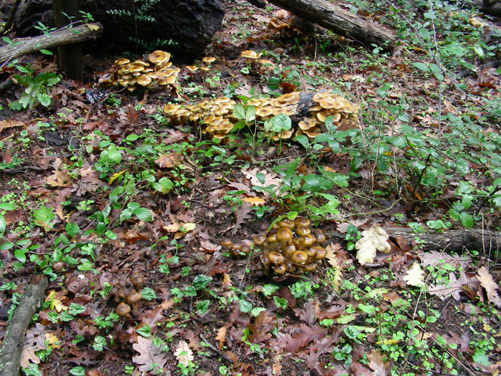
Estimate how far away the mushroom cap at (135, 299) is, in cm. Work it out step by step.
Edges: (126, 298), (141, 298)
Physical size ≈ 3.6 cm
Apparent size = 141 - 126 = 15 px
Focal length ≈ 550 px
Depth = focal length · physical size / apparent size = 550 · 3.6 / 15 = 132.0 cm
